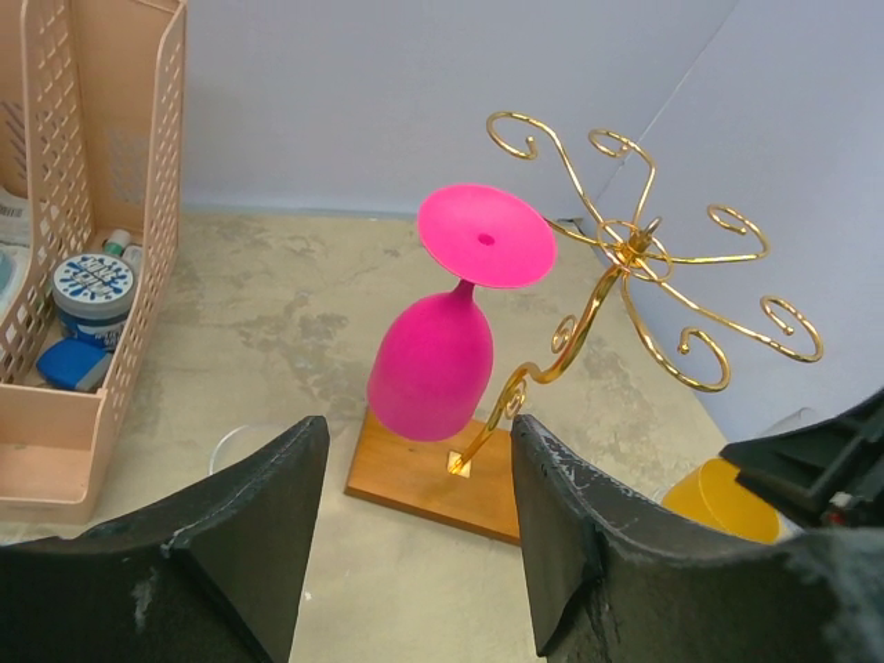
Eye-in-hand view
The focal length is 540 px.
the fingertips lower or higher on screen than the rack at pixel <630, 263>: lower
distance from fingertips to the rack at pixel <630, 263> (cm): 24.6
